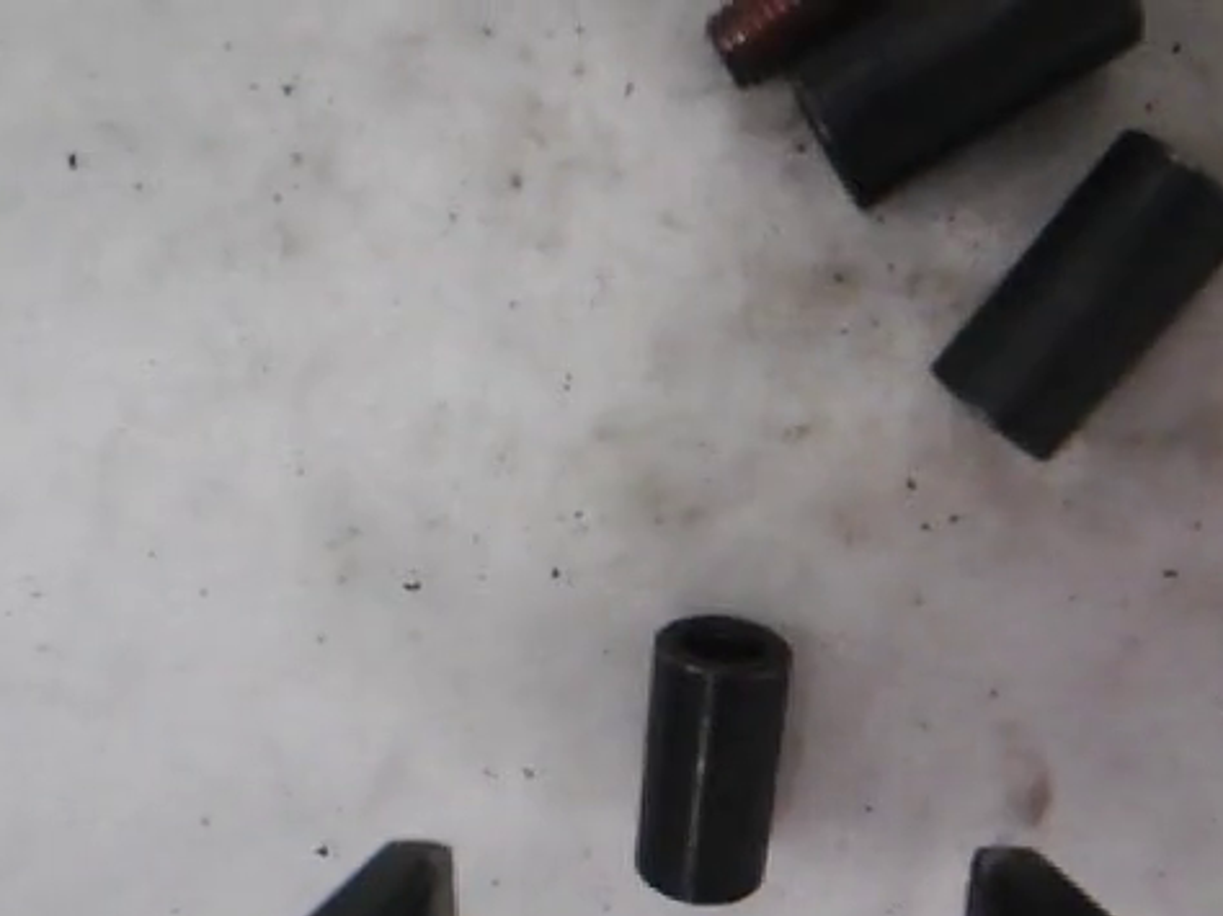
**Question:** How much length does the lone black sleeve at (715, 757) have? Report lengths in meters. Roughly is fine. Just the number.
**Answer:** 0.04

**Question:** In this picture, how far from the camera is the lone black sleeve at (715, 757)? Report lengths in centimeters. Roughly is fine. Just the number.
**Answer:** 16

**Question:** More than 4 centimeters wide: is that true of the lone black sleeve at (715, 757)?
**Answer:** No

